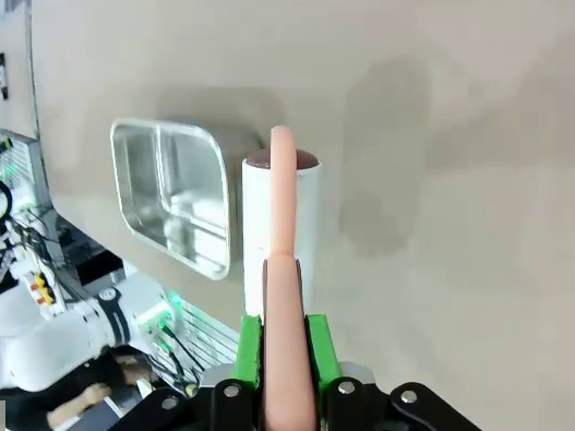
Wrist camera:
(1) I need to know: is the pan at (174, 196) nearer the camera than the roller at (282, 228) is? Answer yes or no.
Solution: no
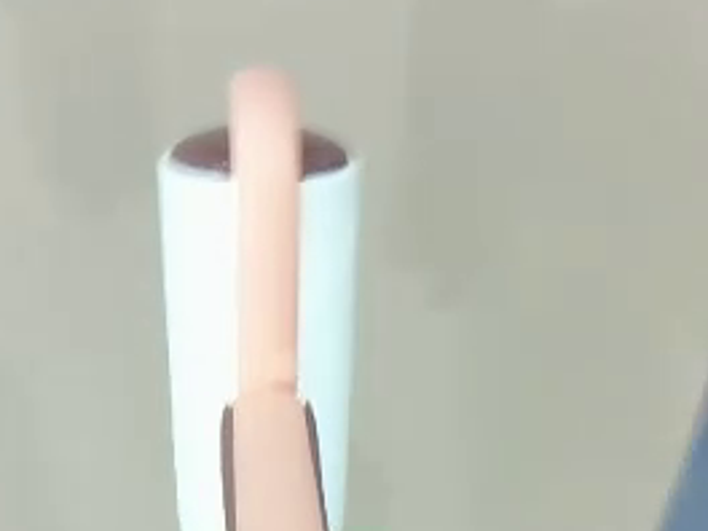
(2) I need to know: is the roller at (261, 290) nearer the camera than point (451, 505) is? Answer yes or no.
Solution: yes
